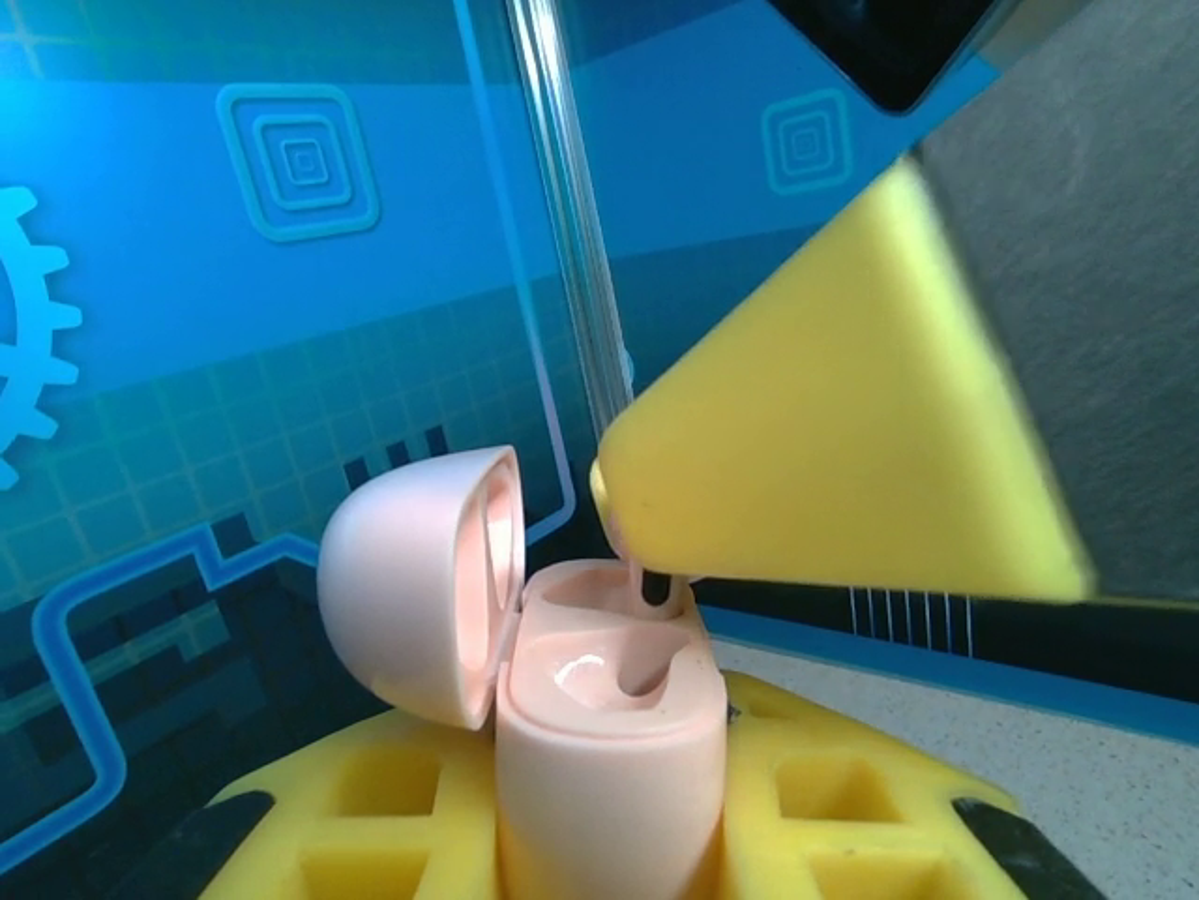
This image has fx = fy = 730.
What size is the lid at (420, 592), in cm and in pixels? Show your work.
Physical size ≈ 2.5 cm
Edges: (420, 462), (420, 717)
Size in pixels = 717 - 462 = 255 px
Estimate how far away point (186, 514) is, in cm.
51.5
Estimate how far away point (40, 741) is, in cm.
45.2
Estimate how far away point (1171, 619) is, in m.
0.564
